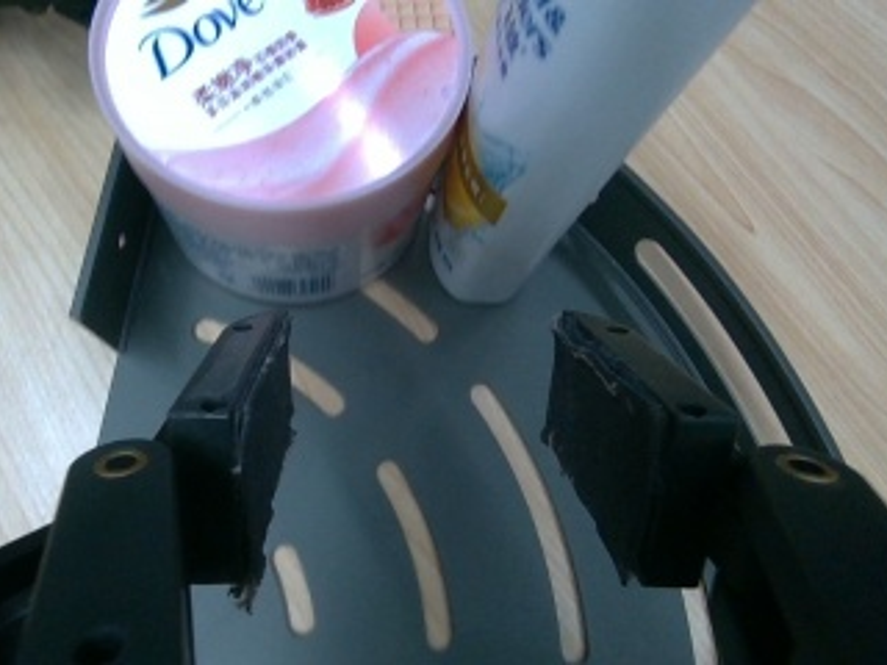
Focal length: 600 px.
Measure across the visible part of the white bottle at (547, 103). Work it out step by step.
Real span ≈ 3.8 cm
Edge pixels: (483, 51), (620, 163)
Span in the image = sqrt((620 - 483)^2 + (163 - 51)^2) = 177 px
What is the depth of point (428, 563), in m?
0.184
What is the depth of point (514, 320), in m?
0.208
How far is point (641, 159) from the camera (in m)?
0.232
